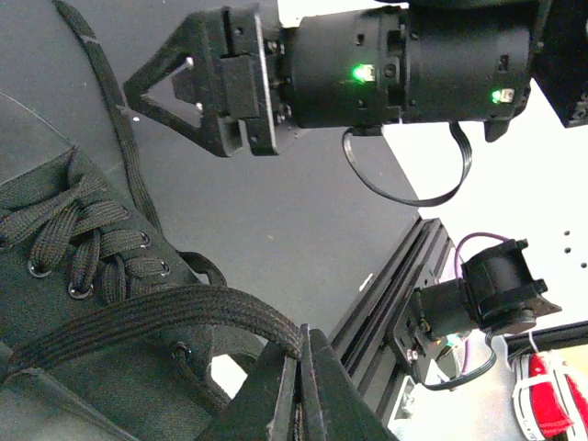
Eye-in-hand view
Does the surface at <409, 298> fall at a range of less than 10 inches from the camera? (Y/N)
Answer: N
Please report the distance between the lens and the surface at <526, 62>. Use a full sentence.
Answer: The surface at <526, 62> sits 5.6 inches from the camera.
distance camera the surface at <209, 132>
Use a full sentence.
Answer: From the lens, the surface at <209, 132> is about 7.1 inches away.
